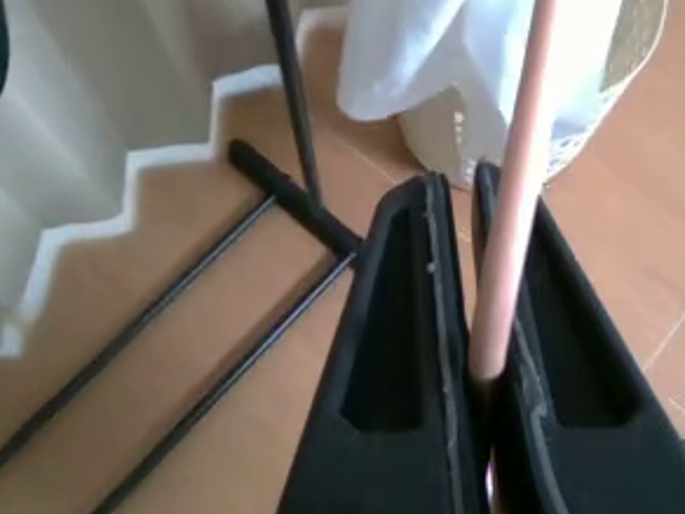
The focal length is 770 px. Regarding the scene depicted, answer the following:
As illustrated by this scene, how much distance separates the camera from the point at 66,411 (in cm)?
112.6

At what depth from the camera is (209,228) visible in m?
1.215

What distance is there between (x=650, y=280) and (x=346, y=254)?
1.534 ft

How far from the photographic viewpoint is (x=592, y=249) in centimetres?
115.6

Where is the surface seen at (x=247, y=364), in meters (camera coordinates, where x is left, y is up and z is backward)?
(0.136, -0.155, -1.117)

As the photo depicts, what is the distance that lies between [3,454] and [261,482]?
0.362m

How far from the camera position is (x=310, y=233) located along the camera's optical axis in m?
1.201

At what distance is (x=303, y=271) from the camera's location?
1176 mm

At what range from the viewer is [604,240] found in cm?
115.8

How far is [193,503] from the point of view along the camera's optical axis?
1.066 m

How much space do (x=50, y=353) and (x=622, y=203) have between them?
908 millimetres

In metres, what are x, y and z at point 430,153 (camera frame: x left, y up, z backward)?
(-0.135, 0.159, -1.145)

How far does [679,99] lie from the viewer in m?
1.239

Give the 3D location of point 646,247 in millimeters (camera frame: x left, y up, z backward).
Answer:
(-472, 15, -1145)

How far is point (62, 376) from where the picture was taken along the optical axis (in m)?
1.141
